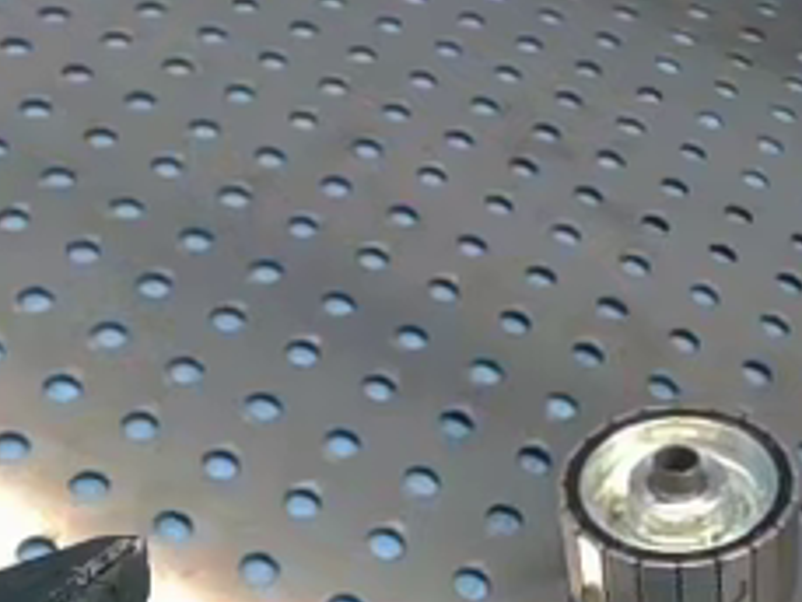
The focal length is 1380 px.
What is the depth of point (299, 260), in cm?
28.7
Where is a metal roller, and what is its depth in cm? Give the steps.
Position in the image: (674, 495)
Edges: (565, 533), (796, 533)
Size in the image = 796 - 565 = 231 px
Actual size: about 3.7 cm
Distance from the camera = focal length * actual size / size in the image = 1380 * 3.7 / 231 = 22.1 cm
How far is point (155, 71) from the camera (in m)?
0.318
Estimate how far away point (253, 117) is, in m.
0.315
